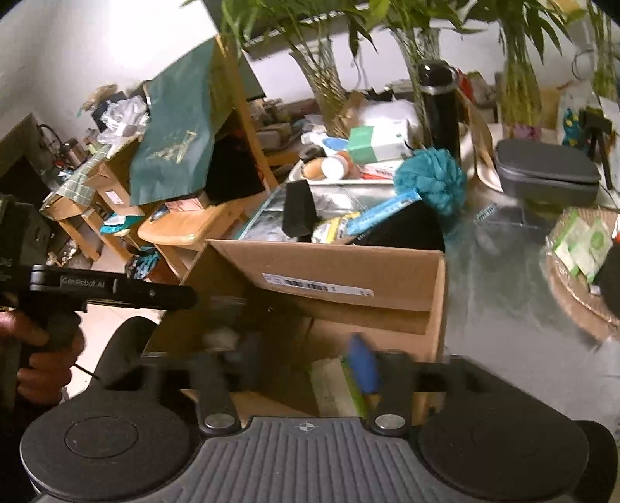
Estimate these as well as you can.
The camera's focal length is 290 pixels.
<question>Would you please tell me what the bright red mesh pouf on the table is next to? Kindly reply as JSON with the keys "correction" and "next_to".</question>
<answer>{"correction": "The mesh pouf is teal blue, not bright red.", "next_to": "a tray of assorted packages and bottles"}</answer>
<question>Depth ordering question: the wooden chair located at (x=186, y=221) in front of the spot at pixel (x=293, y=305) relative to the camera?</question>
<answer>No.</answer>
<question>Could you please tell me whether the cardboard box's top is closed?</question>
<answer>No, the cardboard box is open at the top.</answer>
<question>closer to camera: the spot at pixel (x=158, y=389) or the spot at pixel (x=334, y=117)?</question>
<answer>The spot at pixel (x=158, y=389).</answer>
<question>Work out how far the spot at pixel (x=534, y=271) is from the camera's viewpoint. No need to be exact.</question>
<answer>13 inches.</answer>
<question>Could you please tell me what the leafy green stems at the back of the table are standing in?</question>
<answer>Clear glass vases</answer>
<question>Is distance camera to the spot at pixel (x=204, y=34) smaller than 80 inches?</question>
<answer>Yes.</answer>
